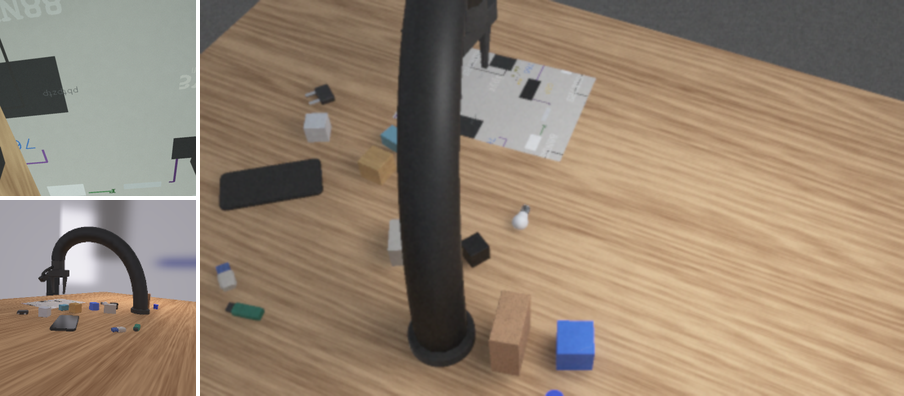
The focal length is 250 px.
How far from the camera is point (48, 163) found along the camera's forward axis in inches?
8.07

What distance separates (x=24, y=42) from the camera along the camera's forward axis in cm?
13.8

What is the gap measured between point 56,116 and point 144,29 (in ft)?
0.267

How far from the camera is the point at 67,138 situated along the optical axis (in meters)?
0.187

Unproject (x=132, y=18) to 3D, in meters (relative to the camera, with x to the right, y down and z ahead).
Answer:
(0.018, -0.041, 0.132)

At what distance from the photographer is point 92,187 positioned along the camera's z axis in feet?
0.746

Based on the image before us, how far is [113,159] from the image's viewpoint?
0.667 ft

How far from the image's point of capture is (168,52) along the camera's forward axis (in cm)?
14.6

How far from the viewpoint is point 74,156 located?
0.200 metres

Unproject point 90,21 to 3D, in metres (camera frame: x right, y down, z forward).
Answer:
(-0.004, -0.040, 0.132)

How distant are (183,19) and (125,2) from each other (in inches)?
1.28

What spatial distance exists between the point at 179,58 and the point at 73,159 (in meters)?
0.112

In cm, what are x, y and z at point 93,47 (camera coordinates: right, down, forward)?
(-0.3, -2.8, 14.2)

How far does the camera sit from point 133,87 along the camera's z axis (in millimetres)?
160

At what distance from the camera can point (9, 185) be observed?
0.732ft
